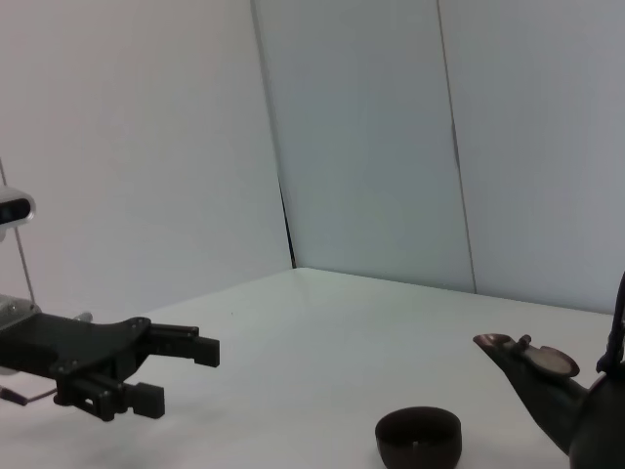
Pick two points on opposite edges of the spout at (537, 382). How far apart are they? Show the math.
Actual span ≈ 3.0 cm
Opposite edges: (520, 396), (568, 359)
Apparent span = √((568 − 520)² + (396 − 359)²) = 61 px
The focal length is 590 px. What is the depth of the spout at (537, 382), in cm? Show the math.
Depth = focal length × actual span / apparent span = 590 × 3.0 / 61 = 29.0 cm
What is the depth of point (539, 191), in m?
0.613
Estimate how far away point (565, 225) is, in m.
0.599
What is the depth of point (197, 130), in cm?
88.5
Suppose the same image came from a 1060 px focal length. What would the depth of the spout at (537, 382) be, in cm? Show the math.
Depth = focal length × actual span / apparent span = 1060 × 3.0 / 61 = 52.1 cm
